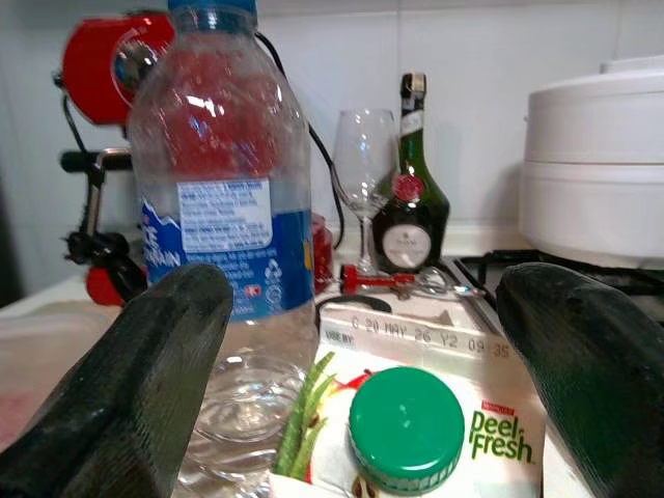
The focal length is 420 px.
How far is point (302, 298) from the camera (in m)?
0.147
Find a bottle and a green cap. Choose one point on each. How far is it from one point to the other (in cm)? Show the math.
Bottle: at (218, 130), depth ~ 12.6 cm
Green cap: at (407, 415), depth ~ 10.1 cm
Offset in the image plane ~ 9.2 cm
Depth offset = 12.6 - 10.1 = 2.5 cm
Straight-line distance = sqrt(offset in the image plane**2 + depth offset**2) = sqrt(9.2**2 + 2.5**2) = 9.5 cm
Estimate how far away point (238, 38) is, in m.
0.138
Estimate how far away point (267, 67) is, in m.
0.142
